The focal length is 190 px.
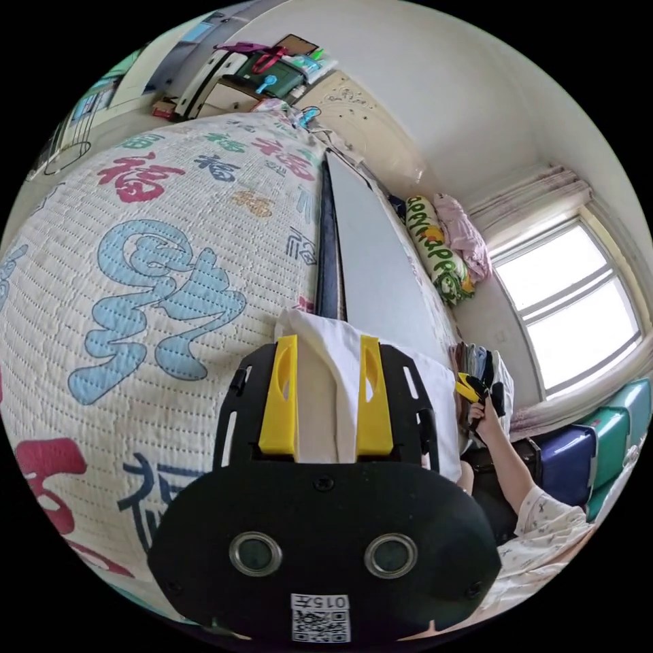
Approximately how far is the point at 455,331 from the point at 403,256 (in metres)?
1.402

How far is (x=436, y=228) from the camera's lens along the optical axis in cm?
184.4

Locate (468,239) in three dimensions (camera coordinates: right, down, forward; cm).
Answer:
(148.6, -100.3, 156.0)

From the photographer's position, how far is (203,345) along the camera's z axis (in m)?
0.203

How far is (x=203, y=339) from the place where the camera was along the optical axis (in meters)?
0.205

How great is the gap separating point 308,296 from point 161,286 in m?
0.248

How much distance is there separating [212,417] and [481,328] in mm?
2674

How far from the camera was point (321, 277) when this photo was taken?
15.38 inches

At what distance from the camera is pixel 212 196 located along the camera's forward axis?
0.275 meters

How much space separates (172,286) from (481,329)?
2713 mm

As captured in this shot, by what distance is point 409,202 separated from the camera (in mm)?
2159

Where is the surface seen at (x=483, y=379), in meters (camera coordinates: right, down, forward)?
(0.973, 0.288, 0.942)

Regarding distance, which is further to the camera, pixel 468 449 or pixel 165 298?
pixel 468 449

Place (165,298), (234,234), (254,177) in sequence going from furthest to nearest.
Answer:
(254,177)
(234,234)
(165,298)

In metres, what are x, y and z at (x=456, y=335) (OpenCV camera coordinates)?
(1.411, 0.013, 1.843)

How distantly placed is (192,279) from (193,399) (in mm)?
158

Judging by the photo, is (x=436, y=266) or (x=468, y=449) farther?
(x=436, y=266)

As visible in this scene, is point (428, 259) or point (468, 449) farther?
point (428, 259)

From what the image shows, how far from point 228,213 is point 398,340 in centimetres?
51.2

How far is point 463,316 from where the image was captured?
2.136 metres

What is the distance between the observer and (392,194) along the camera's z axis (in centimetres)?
236.1

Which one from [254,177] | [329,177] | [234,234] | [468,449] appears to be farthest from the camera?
[468,449]

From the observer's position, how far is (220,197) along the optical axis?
0.945 feet
